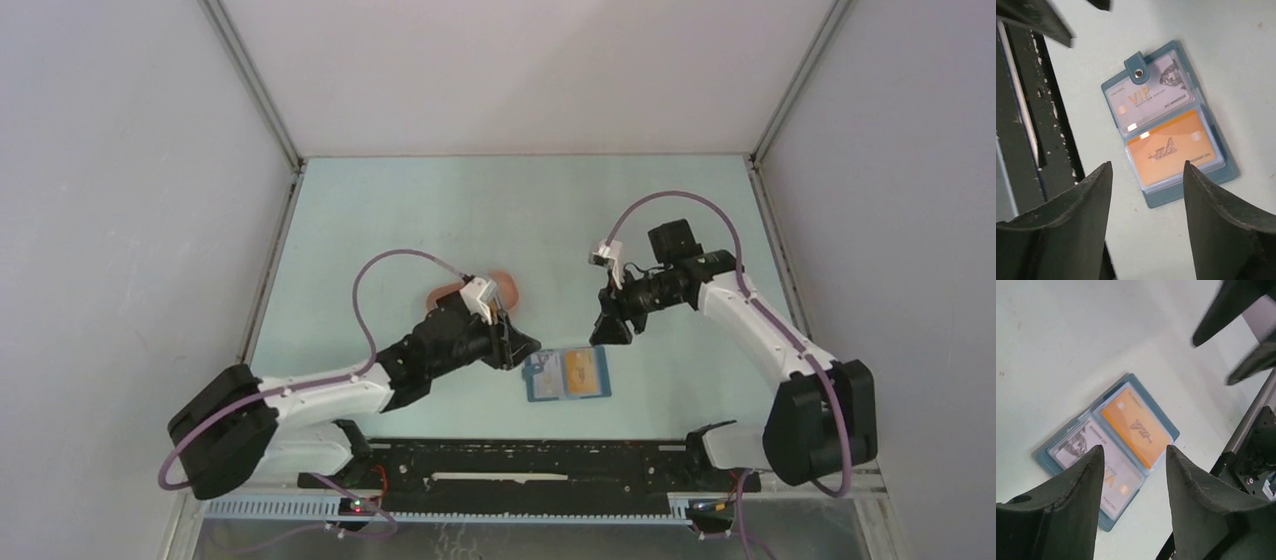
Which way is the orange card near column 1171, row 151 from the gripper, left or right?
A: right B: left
A: right
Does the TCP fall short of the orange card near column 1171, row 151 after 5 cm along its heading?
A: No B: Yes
B: Yes
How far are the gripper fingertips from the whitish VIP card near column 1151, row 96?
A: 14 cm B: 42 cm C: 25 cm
A: 14 cm
